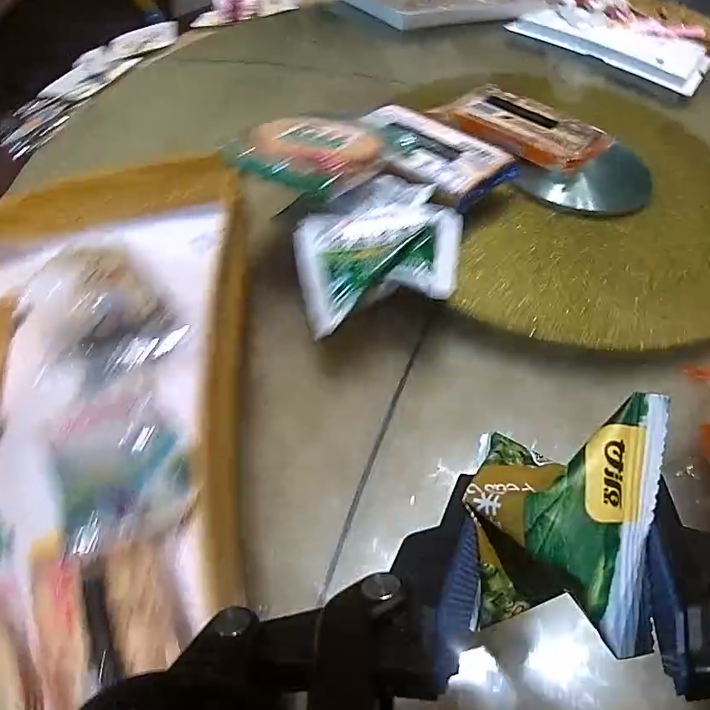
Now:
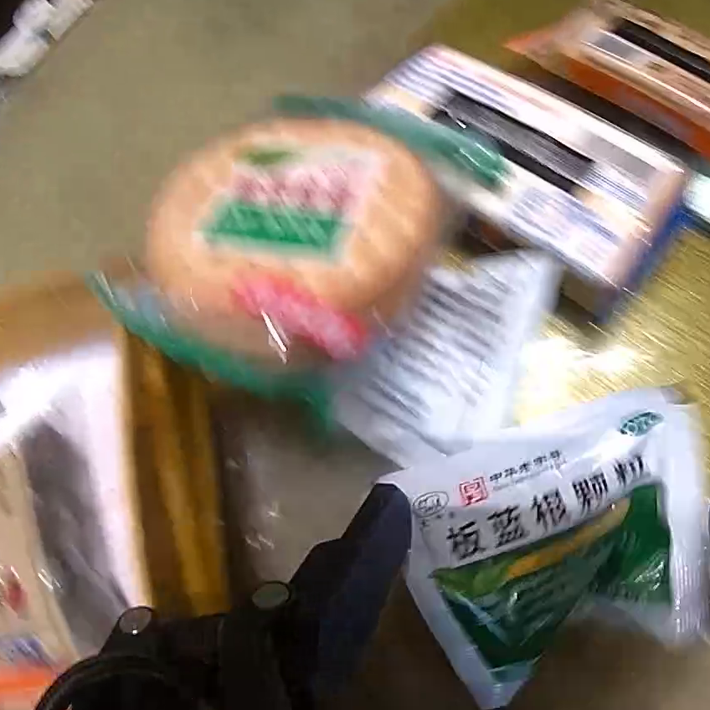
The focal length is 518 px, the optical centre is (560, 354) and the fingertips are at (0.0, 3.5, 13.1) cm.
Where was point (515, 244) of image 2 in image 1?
[416, 179]
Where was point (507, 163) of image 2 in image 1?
[417, 149]
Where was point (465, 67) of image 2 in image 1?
[401, 113]
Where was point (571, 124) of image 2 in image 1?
[453, 137]
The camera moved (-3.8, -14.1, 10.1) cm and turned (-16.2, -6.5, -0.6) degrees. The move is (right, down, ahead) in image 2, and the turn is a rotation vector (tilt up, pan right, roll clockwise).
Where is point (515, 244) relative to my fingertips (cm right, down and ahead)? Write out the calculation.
Same point in image 1: (416, 179)
Lens distortion: too large to triangulate
Depth by eye ≈ 13.7 cm
Right of the camera = (x - centre x) * depth / focal length = (515 - 560) * 13.7 / 518 = -1.2 cm
Down from the camera = (y - centre y) * depth / focal length = (244 - 354) * 13.7 / 518 = -2.9 cm
From the fingertips = (right, down, depth) - fingertips = (-1.2, -2.9, 13.7) - (0.0, 3.5, 13.1) = (-1.2, -6.4, 0.6) cm
Is that point where the fingertips would close? no
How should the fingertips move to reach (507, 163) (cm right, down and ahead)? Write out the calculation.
Same point in image 1: (417, 149)
Lens distortion: too large to triangulate
Depth by eye ≈ 14.2 cm
Right of the camera ≈ -1.5 cm
Down from the camera ≈ -5.5 cm
From the fingertips = (right, down, depth) - fingertips = (-1.5, -5.5, 14.2) - (0.0, 3.5, 13.1) = (-1.5, -9.0, 1.1) cm
Is that point where the fingertips would close? no
